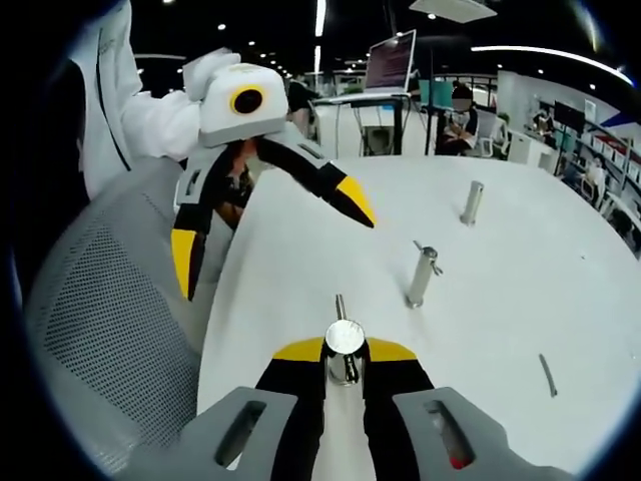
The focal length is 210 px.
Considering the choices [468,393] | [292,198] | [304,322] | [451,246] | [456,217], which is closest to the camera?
[468,393]

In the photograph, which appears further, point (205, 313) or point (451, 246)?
point (451, 246)

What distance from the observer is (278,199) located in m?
0.365

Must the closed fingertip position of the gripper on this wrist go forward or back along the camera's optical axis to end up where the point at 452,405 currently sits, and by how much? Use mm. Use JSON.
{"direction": "back", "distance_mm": 82}

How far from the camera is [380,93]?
503 mm

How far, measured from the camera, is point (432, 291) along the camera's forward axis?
192 mm

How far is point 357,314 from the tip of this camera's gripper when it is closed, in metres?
0.058

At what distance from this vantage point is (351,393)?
0.127 metres

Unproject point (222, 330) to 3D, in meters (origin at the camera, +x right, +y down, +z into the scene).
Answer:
(-0.106, 0.081, 0.172)

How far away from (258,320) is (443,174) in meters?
0.462

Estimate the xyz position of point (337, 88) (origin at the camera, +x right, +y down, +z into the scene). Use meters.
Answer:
(0.079, -3.678, 4.028)

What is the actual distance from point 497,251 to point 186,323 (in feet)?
1.280

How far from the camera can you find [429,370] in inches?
5.22

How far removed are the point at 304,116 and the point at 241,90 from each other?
140.09 inches

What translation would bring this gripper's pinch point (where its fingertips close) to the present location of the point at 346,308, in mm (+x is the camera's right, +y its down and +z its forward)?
(7, -4, 62)

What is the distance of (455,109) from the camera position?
1321mm

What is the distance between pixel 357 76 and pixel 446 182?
213.51 inches

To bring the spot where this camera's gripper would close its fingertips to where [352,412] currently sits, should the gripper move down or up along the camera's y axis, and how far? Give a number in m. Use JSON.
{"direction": "down", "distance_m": 0.056}

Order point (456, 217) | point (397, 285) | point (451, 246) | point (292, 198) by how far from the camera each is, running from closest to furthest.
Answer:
point (397, 285)
point (451, 246)
point (456, 217)
point (292, 198)

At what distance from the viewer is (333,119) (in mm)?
1921

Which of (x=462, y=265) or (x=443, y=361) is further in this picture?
(x=462, y=265)

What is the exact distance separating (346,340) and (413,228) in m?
0.207

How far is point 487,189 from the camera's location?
0.365 meters

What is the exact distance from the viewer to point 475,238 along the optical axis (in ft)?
0.805

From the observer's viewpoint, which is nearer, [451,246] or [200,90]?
[200,90]

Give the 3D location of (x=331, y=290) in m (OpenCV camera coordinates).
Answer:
(-0.003, 0.044, 0.205)

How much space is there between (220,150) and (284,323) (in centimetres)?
16.1
